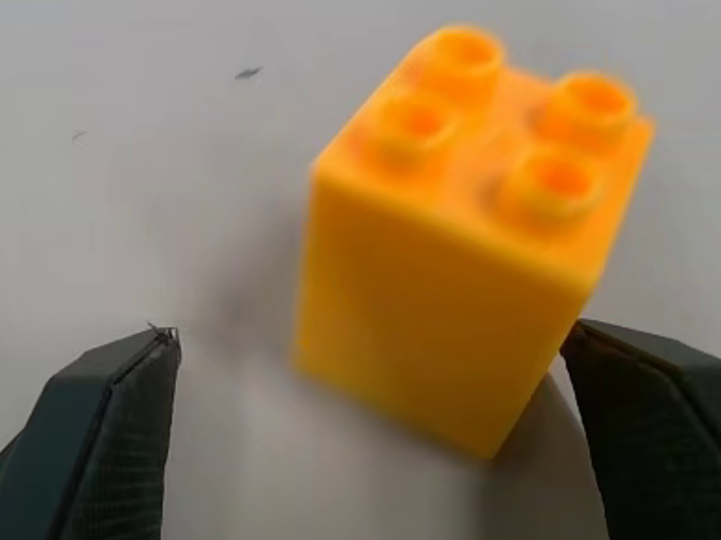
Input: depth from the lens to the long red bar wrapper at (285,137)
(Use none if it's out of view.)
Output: none
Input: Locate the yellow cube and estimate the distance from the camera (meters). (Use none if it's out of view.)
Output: (468,226), 0.078 m
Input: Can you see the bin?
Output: no
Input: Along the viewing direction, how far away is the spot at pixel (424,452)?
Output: ~0.101 m
